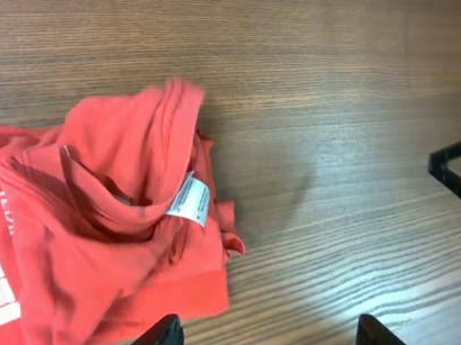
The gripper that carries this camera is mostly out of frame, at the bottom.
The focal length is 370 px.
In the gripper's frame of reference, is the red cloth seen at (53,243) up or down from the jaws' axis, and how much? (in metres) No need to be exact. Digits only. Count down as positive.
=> 0.05
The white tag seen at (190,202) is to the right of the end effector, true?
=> no
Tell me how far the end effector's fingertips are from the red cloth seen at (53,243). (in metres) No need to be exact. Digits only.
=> 0.18
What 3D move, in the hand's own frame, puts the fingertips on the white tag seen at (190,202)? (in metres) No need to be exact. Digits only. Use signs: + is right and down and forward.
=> -0.06, 0.04, 0.16
